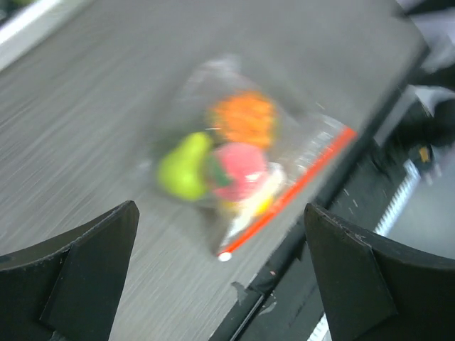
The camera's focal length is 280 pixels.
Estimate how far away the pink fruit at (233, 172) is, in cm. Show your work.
Physical size ≈ 7.1 cm
Endpoints: (207, 172), (266, 172)
Size in the image = 266 − 207 = 59 px
Depth = focal length × physical size / size in the image = 280 × 7.1 / 59 = 33.7 cm
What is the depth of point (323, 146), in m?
0.392
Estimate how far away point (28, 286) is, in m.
0.065
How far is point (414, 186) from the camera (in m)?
0.585
